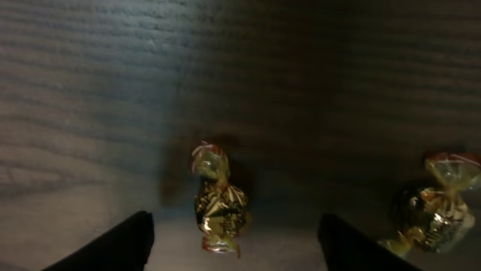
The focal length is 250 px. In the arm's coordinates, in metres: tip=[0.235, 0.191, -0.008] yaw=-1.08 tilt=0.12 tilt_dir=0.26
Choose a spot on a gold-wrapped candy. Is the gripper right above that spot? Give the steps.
Gold-wrapped candy: at (219, 205)
Going straight down, the gripper lands at: (241, 211)
Gap right in the picture ~ -0.008 m
Gap up in the picture ~ 0.006 m
Picture right, in the arm's axes = (cos(yaw), sin(yaw)) = (cos(-1.08), sin(-1.08)) = (0.471, -0.882)
Picture up, in the arm's axes = (-sin(yaw), cos(yaw)) = (0.882, 0.471)
Move = gap right * picture right + gap up * picture up = -0.008 * (0.471, -0.882) + 0.006 * (0.882, 0.471) = (0.002, 0.010) m
New position = tip + move = (0.235, 0.191) + (0.002, 0.010) = (0.237, 0.201) m
Length of the move = sqrt(0.002**2 + 0.010**2) = 0.010 m
Lined up (within 0.02 m)? 0.010 < 0.02, so yes
